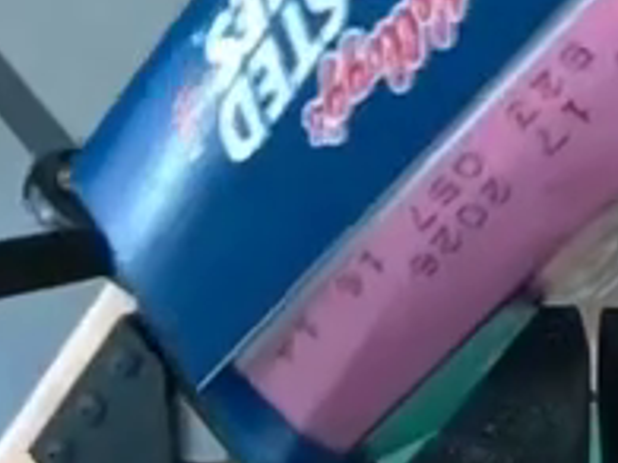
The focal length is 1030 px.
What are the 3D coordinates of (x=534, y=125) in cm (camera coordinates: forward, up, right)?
(7.7, 0.8, 1.7)

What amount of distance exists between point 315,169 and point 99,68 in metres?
1.394

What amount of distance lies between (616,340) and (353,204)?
0.028m

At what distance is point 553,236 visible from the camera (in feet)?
0.267

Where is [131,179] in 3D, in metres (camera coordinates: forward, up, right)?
(0.104, 0.005, -0.017)

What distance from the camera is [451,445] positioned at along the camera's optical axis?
7.4 centimetres

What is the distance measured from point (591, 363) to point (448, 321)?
15 mm

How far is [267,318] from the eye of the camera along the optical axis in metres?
0.095

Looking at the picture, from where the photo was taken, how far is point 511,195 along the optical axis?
8.1 cm

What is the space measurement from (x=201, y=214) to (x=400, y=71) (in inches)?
1.01

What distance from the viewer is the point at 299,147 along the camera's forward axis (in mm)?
89

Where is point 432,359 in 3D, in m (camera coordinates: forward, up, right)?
(0.091, -0.011, 0.011)

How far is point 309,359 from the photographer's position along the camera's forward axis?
0.310 feet

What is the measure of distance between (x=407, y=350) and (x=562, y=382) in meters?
0.014

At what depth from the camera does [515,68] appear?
0.250ft

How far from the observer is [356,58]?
0.084 metres

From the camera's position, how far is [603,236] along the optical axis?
88mm
